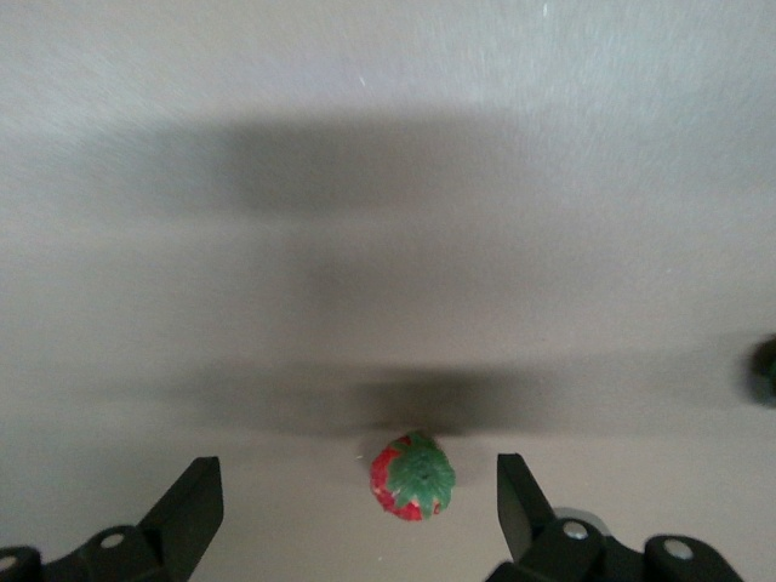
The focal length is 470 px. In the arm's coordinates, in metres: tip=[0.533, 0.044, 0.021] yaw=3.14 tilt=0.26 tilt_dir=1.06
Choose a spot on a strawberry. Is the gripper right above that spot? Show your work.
Strawberry: at (414, 475)
Where the gripper would land: (373, 413)
Gap right in the picture ≈ 0.018 m
Gap up in the picture ≈ -0.011 m
Picture right, in the arm's axes = (cos(yaw), sin(yaw)) = (cos(3.14), sin(3.14)) = (-1.000, 0.002)
Picture up, in the arm's axes = (-sin(yaw), cos(yaw)) = (-0.002, -1.000)
Move = gap right · picture right + gap up · picture up = 0.018 · (-1.000, 0.002) + (-0.011) · (-0.002, -1.000) = (-0.018, 0.011) m
New position = tip + move = (0.533, 0.044) + (-0.018, 0.011) = (0.515, 0.055) m
Distance to move = √((-0.018)² + 0.011²) = 0.021 m
Lined up (within 0.02 m)? 0.021 ≥ 0.02, so no
